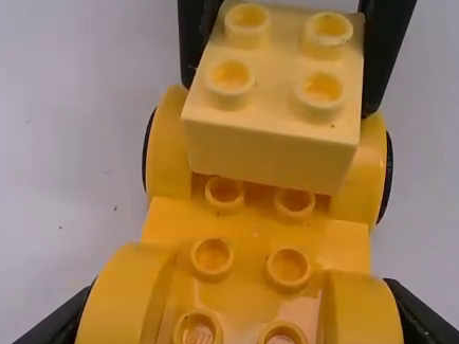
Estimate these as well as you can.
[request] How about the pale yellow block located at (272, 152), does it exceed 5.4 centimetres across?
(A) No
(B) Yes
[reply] (A) No
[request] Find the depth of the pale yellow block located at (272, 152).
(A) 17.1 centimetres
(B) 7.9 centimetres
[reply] (B) 7.9 centimetres
